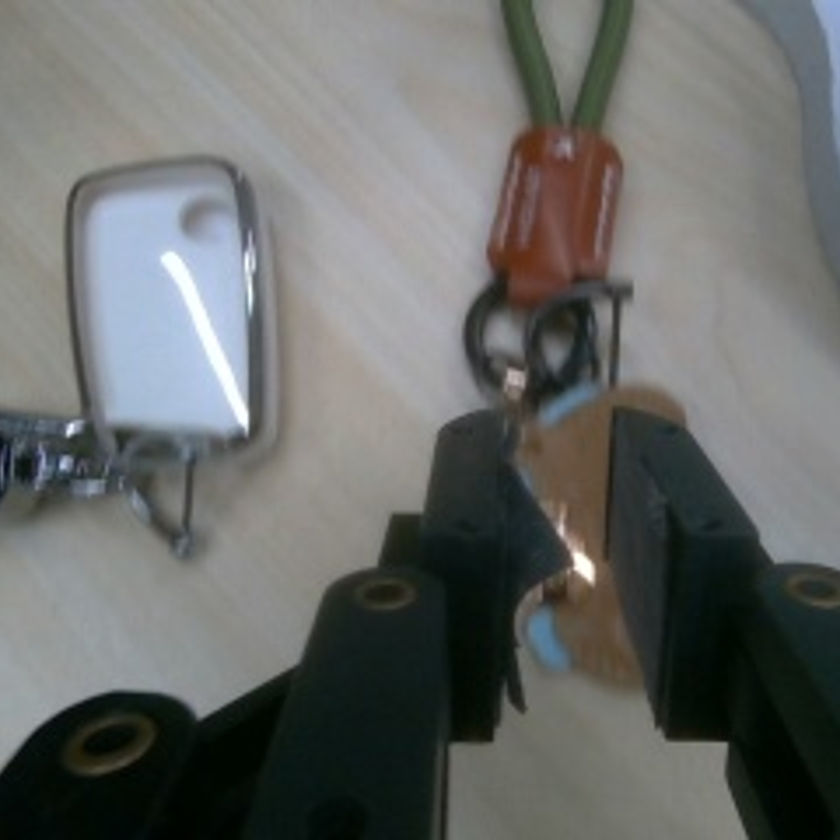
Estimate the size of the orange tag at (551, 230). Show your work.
Actual size ≈ 3.8 cm
Edge pixels: (541, 303), (567, 130)
Size in the image = √((567 - 541)² + (303 - 130)²) = 175 px
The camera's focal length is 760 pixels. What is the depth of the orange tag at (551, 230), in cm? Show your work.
Depth = focal length · actual size / size in the image = 760 · 3.8 / 175 = 16.5 cm
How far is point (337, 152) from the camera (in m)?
0.176
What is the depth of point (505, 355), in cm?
16.0
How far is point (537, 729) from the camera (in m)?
0.146
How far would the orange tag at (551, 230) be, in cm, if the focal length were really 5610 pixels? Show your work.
Depth = focal length · actual size / size in the image = 5610 · 3.8 / 175 = 121.8 cm
